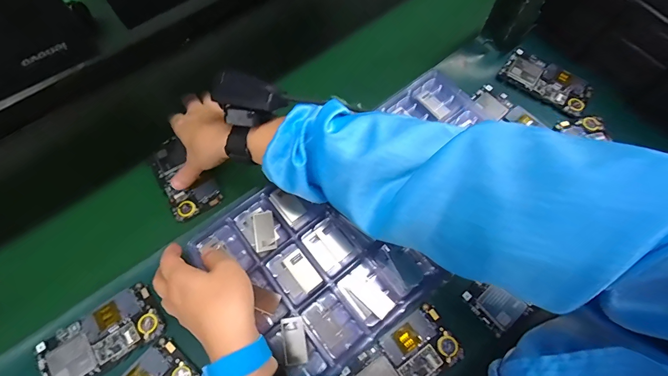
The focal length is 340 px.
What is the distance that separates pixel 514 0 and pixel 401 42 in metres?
0.273

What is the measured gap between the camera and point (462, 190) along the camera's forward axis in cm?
23.2

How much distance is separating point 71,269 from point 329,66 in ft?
2.074

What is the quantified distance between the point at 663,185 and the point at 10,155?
76.9cm

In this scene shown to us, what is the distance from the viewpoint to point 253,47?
2.491ft

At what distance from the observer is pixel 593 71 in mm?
485

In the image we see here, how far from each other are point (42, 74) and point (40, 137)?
156 millimetres

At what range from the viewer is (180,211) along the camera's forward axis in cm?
43.7

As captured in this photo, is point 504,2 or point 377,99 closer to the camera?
point 504,2

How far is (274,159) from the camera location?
0.319 metres

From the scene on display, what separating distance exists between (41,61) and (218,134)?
0.961 feet

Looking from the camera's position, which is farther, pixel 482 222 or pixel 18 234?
pixel 18 234

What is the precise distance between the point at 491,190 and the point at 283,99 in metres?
0.193

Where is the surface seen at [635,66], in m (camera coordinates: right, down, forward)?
(0.393, -0.158, 0.446)

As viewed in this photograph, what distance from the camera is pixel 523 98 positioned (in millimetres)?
496

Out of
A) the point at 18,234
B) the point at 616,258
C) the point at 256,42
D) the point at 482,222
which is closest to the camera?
the point at 616,258

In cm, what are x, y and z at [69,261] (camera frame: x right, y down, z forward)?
(-41.8, 11.6, 54.1)

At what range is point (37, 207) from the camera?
1.771ft

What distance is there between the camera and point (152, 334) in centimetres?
37.5

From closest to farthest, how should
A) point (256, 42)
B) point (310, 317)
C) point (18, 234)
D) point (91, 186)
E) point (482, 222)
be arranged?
point (482, 222)
point (310, 317)
point (18, 234)
point (91, 186)
point (256, 42)

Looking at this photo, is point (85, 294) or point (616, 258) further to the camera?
point (85, 294)

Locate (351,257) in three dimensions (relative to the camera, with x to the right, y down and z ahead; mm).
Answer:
(20, 78, 383)

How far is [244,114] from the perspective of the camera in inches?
12.61
